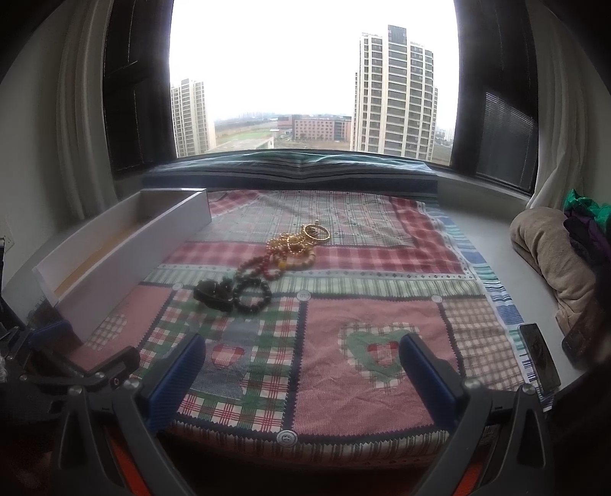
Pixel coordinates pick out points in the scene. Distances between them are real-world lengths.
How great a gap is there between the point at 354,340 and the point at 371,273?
0.159m

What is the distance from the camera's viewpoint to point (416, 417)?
0.211 metres

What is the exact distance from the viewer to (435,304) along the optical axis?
1.191ft

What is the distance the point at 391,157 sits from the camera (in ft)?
2.572

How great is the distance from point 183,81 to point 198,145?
33.3cm

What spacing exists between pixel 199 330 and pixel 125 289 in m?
0.206

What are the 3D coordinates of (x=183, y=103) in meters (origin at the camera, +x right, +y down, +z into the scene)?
(-0.519, -0.706, 0.756)

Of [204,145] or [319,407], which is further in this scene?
[204,145]

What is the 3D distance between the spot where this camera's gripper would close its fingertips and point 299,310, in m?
0.234

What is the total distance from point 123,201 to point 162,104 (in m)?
0.517

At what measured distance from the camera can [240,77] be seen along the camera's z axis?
70.1 centimetres

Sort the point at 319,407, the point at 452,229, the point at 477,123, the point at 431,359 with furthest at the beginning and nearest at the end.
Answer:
the point at 477,123
the point at 452,229
the point at 319,407
the point at 431,359

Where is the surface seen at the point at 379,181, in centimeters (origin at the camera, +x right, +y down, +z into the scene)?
(26.4, -28.0, 73.4)

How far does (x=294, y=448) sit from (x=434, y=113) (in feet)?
3.632

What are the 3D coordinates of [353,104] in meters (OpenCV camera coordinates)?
(0.203, -0.617, 0.740)

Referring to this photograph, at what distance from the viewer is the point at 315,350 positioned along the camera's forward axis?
30.1 cm

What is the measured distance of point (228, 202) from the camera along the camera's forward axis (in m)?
0.721

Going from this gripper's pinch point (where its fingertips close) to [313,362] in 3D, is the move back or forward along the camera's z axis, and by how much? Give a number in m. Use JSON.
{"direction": "forward", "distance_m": 0.157}

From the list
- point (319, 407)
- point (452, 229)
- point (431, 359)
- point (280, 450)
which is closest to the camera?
point (431, 359)

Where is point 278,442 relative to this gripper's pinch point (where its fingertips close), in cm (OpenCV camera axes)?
(-2.6, 15.7, 6.9)

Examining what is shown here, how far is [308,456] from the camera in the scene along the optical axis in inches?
7.61

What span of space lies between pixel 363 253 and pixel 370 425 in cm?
34.8

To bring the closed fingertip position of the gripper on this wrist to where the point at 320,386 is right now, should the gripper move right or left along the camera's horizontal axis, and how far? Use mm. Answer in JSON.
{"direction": "right", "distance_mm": 22}

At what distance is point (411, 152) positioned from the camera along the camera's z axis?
2.664ft

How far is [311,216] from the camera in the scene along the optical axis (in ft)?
2.061

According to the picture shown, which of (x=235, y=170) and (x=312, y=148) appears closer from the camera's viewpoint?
(x=235, y=170)

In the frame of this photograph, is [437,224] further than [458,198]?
No
